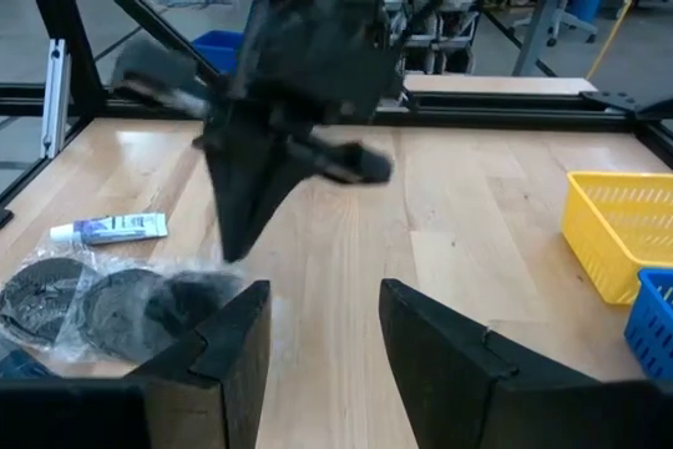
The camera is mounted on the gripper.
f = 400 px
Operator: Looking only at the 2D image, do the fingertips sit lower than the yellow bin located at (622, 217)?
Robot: Yes.
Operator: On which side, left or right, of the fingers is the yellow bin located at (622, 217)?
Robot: Confirmed: right.
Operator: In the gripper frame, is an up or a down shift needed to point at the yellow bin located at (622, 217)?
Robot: Move down.
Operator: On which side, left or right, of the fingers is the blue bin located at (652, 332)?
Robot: Confirmed: right.
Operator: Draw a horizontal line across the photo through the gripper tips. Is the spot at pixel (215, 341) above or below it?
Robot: The spot at pixel (215, 341) appears below the gripper tips in the photo.
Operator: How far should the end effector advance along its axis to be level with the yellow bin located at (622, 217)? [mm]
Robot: 243 millimetres from the fingertips.
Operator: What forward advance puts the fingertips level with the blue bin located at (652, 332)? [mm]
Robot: Looks like 117 millimetres.
